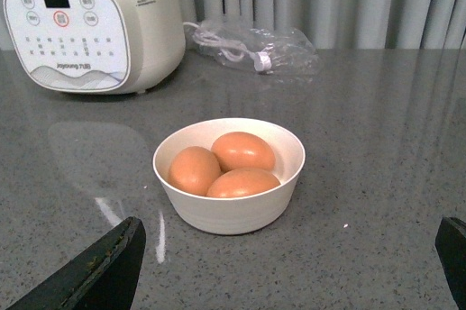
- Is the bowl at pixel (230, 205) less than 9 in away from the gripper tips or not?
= Yep
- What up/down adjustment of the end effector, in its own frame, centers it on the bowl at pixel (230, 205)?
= 3.3 in down
